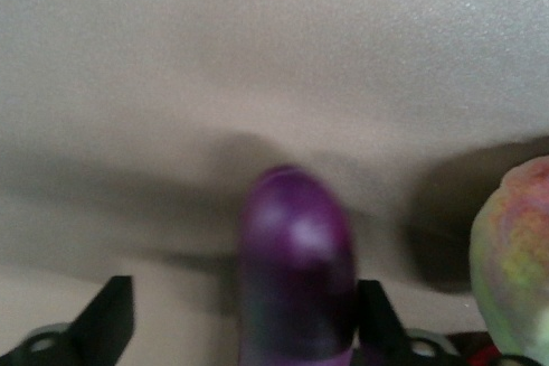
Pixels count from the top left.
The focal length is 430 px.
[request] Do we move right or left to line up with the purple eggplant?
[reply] right
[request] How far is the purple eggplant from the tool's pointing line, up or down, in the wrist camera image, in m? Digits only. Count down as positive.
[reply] -0.029
